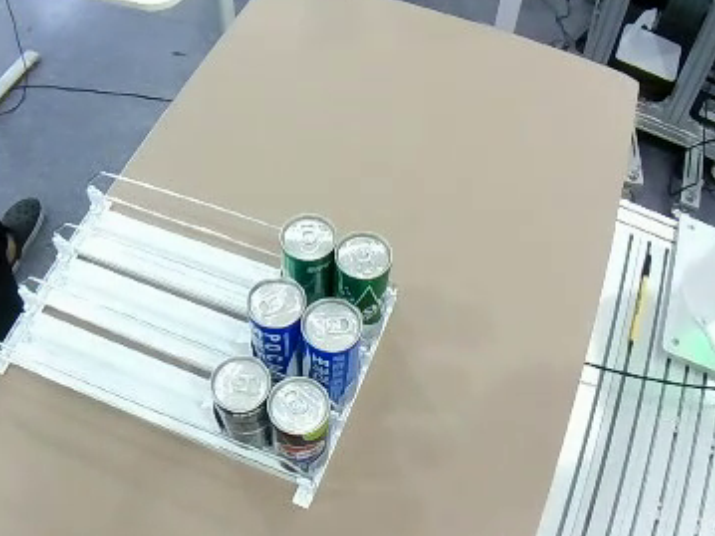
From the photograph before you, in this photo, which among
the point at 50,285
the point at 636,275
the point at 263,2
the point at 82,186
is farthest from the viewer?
the point at 82,186

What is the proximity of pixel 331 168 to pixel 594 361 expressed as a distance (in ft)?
1.378

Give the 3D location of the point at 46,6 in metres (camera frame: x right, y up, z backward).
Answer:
(-1.160, 1.027, -2.446)

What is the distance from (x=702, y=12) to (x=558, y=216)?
1677mm

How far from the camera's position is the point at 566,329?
0.776 m

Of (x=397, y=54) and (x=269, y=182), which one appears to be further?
(x=397, y=54)

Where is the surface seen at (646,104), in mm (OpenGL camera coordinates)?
(891, 515, -2059)

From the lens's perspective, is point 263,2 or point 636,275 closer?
point 636,275

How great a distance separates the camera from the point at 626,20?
6.910 ft

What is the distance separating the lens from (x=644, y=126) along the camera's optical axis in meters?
2.044

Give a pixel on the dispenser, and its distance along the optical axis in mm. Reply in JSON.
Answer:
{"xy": [138, 287], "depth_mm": 765}

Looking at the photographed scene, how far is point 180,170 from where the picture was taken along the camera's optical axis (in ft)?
2.824

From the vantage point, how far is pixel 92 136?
6.978ft

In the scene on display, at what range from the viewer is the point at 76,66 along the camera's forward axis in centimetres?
227.7

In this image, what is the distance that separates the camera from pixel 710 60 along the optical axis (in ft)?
5.857

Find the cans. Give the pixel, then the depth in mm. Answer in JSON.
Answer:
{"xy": [303, 349], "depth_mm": 632}

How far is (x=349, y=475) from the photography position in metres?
0.674

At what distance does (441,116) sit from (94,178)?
1.426 meters

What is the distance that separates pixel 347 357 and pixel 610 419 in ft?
1.423
